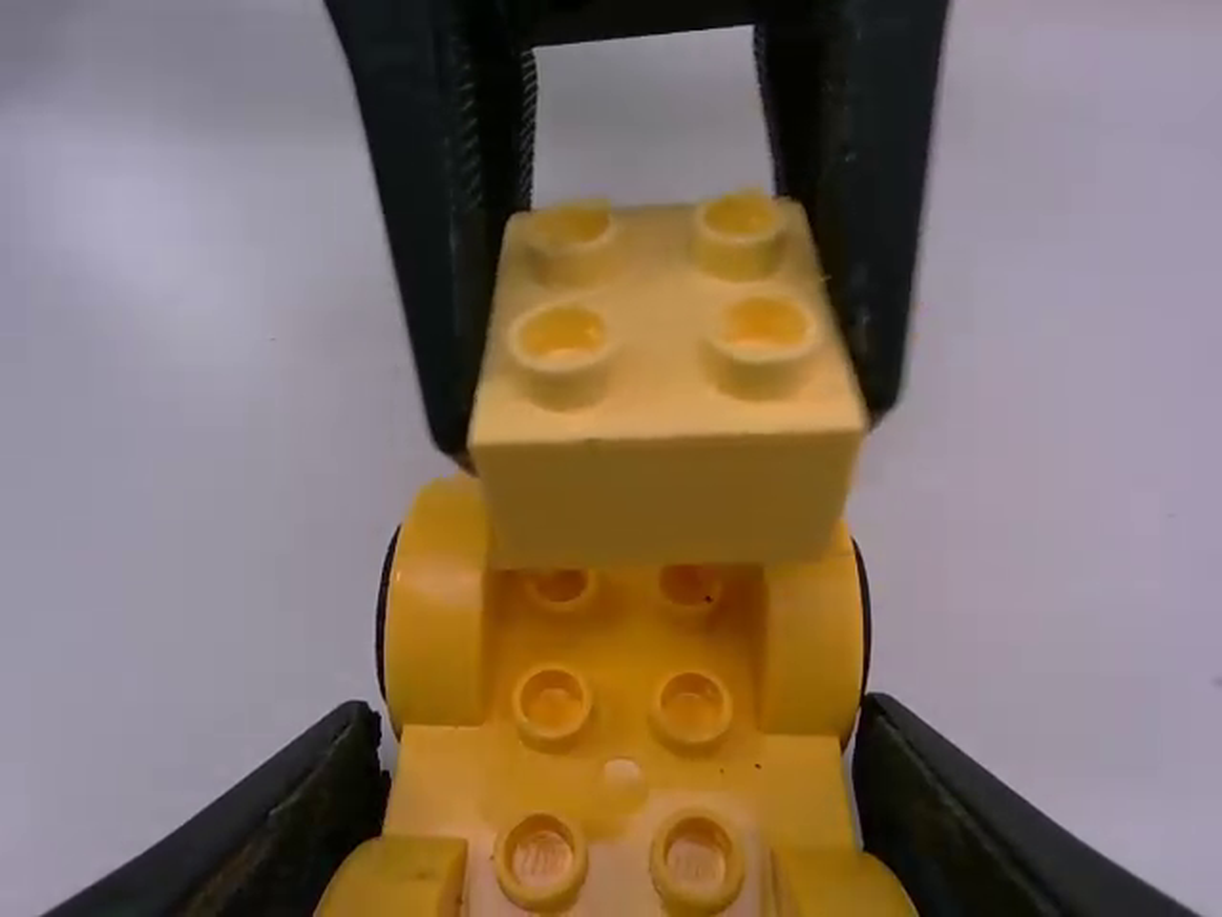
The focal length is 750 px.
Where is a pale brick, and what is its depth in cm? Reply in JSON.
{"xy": [659, 493], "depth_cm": 6.7}
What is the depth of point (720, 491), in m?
0.066
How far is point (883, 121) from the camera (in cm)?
6.2
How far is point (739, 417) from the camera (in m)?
0.063
